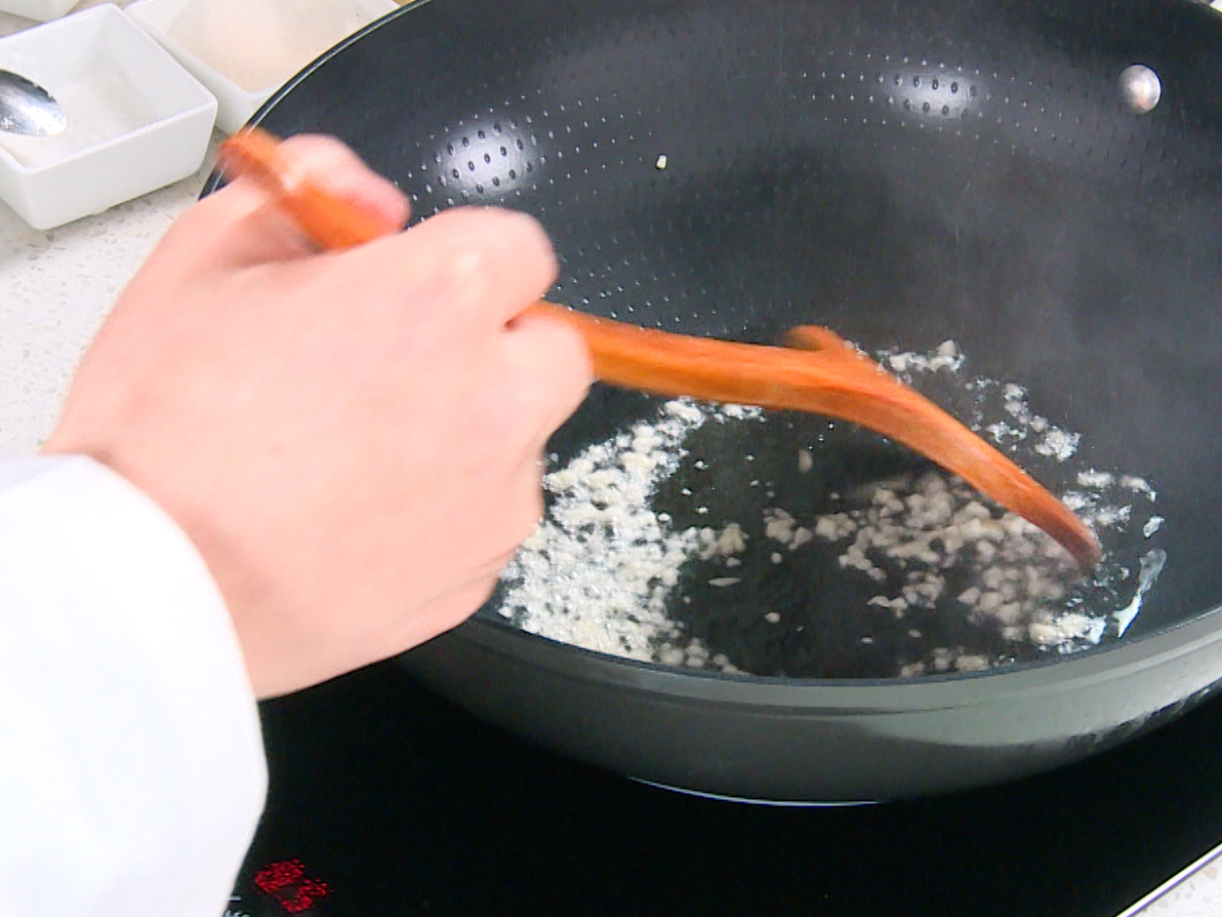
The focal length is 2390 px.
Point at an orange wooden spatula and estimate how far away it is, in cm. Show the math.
Position in the image: (720, 366)
Edges: (220, 159), (1095, 541)
Size in pixels = √((1095 − 220)² + (541 − 159)²) = 955 px
Physical size ≈ 25.1 cm
Depth = focal length × physical size / size in pixels = 2390 × 25.1 / 955 = 62.8 cm
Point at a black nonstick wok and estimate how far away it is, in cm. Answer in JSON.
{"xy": [961, 238], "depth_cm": 71.5}
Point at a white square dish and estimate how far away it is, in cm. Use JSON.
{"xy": [259, 22], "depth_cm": 71.6}
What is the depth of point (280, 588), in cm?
45.1
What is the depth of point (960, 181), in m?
0.716
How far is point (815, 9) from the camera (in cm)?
70.6
